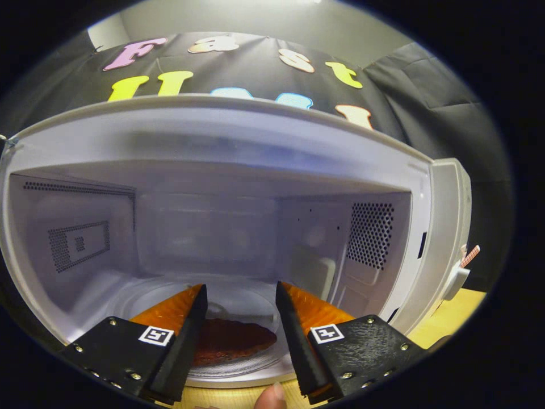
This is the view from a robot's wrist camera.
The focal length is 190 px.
<question>How far does the spot at column 380, row 107 lie from the point of view of this shot in cm?</question>
<answer>67.2 centimeters.</answer>
<question>Which is closer to where the photo was taken from, the spot at column 150, row 92 or the spot at column 195, row 218?</question>
<answer>The spot at column 195, row 218.</answer>
<question>How far is the spot at column 342, row 331 from where the picture was taken in cm?</question>
<answer>6.5 centimeters.</answer>
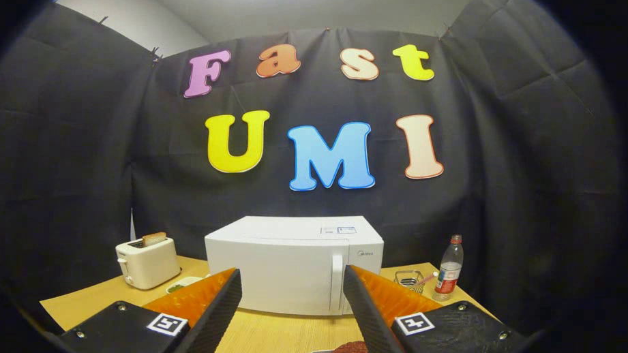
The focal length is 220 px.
<question>How far does the spot at column 266, row 277 lie from the point of view of this shot in cm?</question>
<answer>43.2 centimeters.</answer>
<question>Which is closer to where the photo was taken from, the spot at column 381, row 339 or the spot at column 292, row 48?</question>
<answer>The spot at column 381, row 339.</answer>
<question>How far is the spot at column 296, row 148 from where the picture was taken in cm?</question>
<answer>91.2 centimeters.</answer>
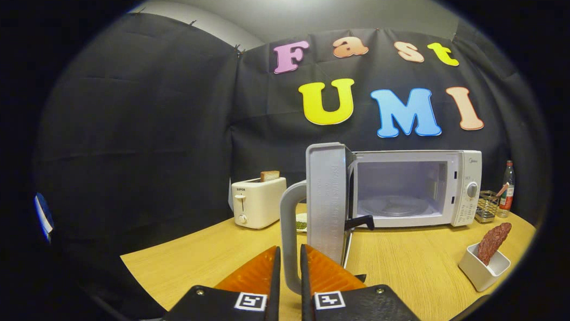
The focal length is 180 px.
<question>How far does the spot at column 206, row 104 lie from the point of view of this shot in cm?</question>
<answer>92.4 centimeters.</answer>
<question>Which is closer to where the photo was taken from, the spot at column 374, row 211 or the spot at column 176, row 276?</question>
<answer>The spot at column 176, row 276.</answer>
<question>How far is the spot at column 172, row 147 from where the picture was taken in cm?</question>
<answer>73.8 centimeters.</answer>
